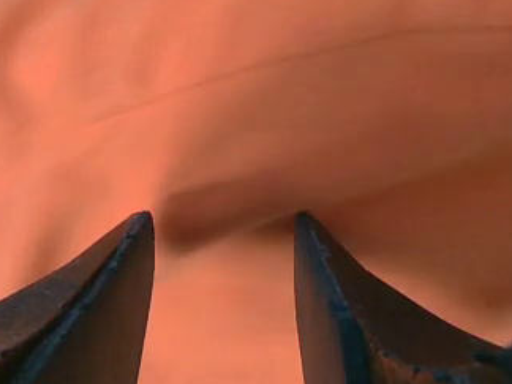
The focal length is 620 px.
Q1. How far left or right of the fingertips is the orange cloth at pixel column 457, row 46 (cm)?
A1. right: 5.4 cm

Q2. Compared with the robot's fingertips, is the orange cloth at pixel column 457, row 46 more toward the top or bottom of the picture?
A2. top

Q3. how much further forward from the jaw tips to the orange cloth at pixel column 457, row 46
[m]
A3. 0.029 m

